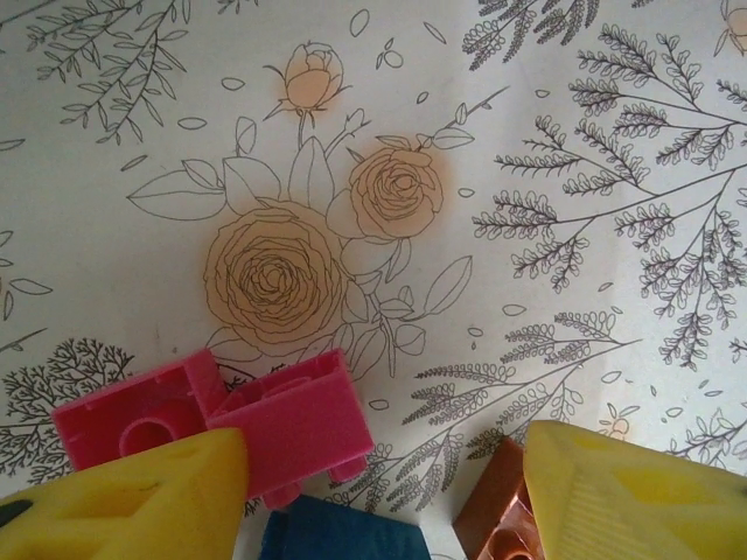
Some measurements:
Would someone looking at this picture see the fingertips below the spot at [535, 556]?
nope

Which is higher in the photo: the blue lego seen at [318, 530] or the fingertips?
the fingertips

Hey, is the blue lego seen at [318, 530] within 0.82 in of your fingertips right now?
nope

